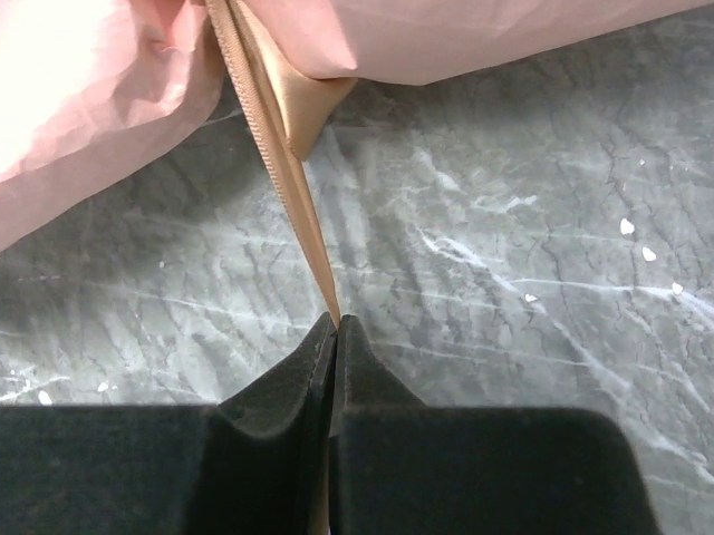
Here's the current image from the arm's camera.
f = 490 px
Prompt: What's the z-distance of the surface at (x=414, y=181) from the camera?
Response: It's roughly 15.7 centimetres from the lens.

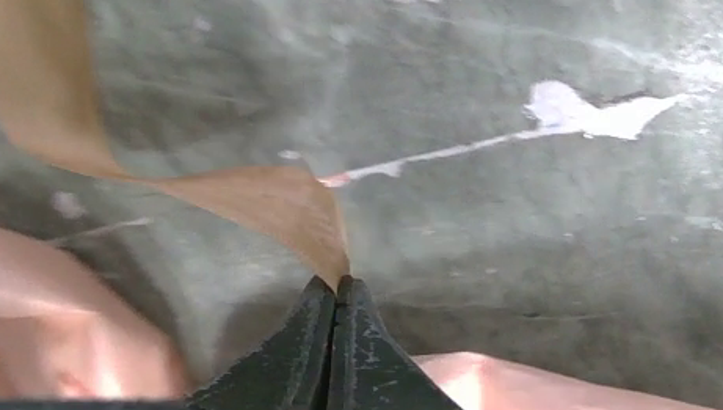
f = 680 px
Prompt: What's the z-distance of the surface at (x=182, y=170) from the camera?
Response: It's roughly 17.1 centimetres from the lens.

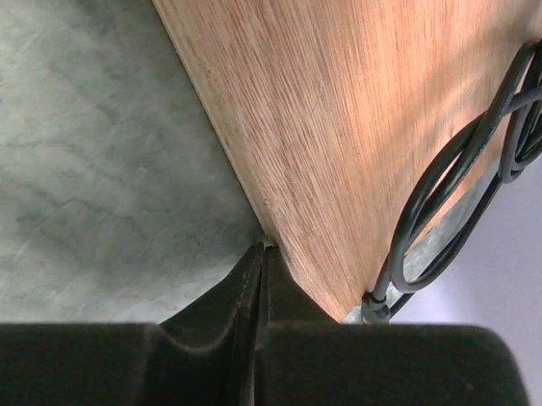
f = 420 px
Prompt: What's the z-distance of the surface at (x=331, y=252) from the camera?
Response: It's roughly 17.0 centimetres from the lens.

